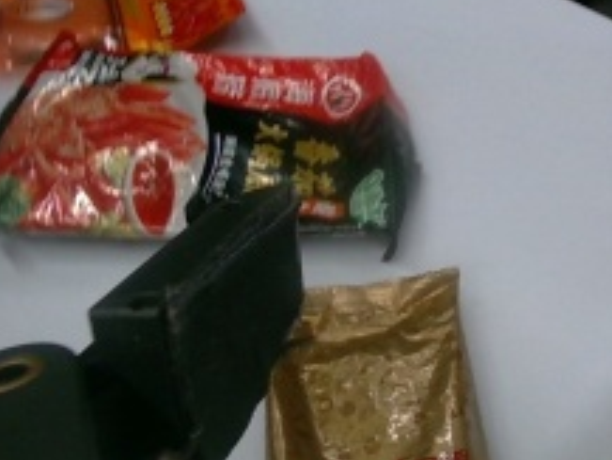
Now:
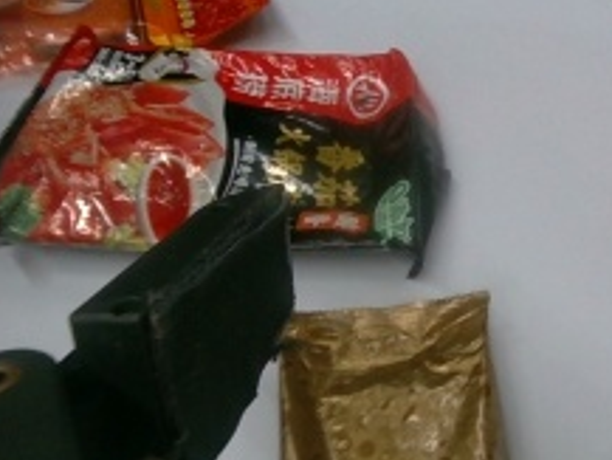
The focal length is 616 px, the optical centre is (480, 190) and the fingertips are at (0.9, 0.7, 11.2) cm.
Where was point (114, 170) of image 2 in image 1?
[99, 163]
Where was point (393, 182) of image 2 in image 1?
[368, 171]
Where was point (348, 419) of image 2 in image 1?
[329, 383]
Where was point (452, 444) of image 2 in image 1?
[426, 402]
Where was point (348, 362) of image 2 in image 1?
[327, 334]
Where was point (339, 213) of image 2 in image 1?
[317, 201]
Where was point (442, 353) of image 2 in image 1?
[416, 324]
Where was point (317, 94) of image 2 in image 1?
[293, 94]
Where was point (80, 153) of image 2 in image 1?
[66, 147]
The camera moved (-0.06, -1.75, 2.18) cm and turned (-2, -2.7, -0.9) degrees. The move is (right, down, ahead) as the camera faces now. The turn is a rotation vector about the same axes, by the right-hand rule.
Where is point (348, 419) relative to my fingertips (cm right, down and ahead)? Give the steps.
In image 1: (329, 383)
Lens distortion: small
Without the rotation = (329, 383) rotated by (2, 2.7, 0.9) degrees = (358, 356)
Shift in y = 356 - 419 = -63 px
Pixels from centre = 356 - 190 = 166 px
Depth = (focal length · move down - pixels from centre · move ahead) / shift = (616 · (-1.75) - 166 · 2.18) / (-63) = (-1078 - 361.88) / (-63) = -1439.88 / (-63) = 22.9 cm
Right of the camera = (x - centre x) · depth / focal length = (348 - 480) · 22.9 / 616 = -4.9 cm
Down from the camera = (y - centre y) · depth / focal length = (419 - 190) · 22.9 / 616 = 8.5 cm
From the fingertips = (right, down, depth) - fingertips = (-4.9, 8.5, 22.9) - (0.9, 0.7, 11.2) = (-5.8, 7.8, 11.7) cm
Would the fingertips close on that exact spot? no
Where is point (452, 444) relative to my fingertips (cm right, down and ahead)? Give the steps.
In image 1: (426, 402)
Lens distortion: small
Without the rotation = (426, 402) rotated by (2, 2.7, 0.9) degrees = (452, 377)
Shift in y = 377 - 444 = -67 px
Pixels from centre = 377 - 190 = 187 px
Depth = (focal length · move down - pixels from centre · move ahead) / shift = (616 · (-1.75) - 187 · 2.18) / (-67) = (-1078 - 407.66) / (-67) = -1485.66 / (-67) = 22.2 cm
Right of the camera = (x - centre x) · depth / focal length = (452 - 480) · 22.2 / 616 = -1.0 cm
Down from the camera = (y - centre y) · depth / focal length = (444 - 190) · 22.2 / 616 = 9.2 cm
From the fingertips = (right, down, depth) - fingertips = (-1.0, 9.2, 22.2) - (0.9, 0.7, 11.2) = (-1.9, 8.5, 11.0) cm
Would the fingertips close on that exact spot? no
